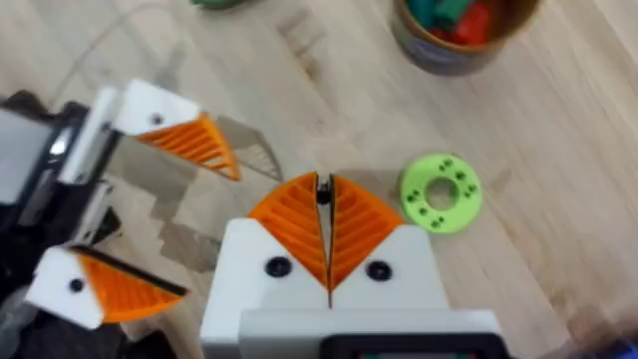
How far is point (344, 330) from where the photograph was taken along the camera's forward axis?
0.10 metres

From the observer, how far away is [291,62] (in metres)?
0.43

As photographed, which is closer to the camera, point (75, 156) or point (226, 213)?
point (75, 156)

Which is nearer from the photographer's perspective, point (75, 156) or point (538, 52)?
point (75, 156)

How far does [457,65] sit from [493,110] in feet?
0.22

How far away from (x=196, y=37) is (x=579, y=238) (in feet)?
1.67

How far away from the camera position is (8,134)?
225mm

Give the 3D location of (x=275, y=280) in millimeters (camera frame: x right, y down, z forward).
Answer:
(-17, 38, 132)

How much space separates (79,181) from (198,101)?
0.21 m

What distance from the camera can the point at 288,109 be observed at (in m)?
0.43

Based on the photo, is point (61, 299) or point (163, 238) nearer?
point (61, 299)

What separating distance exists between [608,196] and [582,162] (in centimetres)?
5.0

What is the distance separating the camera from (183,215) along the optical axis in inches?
17.25

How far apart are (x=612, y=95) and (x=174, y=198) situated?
528 mm

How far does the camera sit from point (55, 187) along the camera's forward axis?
24.9 centimetres

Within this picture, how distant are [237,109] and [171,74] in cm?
9.0

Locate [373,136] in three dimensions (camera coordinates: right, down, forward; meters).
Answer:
(0.059, -0.045, 0.430)

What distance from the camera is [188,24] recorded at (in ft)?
1.43

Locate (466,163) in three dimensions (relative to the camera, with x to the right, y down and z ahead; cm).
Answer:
(16.0, -1.3, 40.8)

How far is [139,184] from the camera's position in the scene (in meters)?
0.44

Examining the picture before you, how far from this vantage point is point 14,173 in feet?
0.75
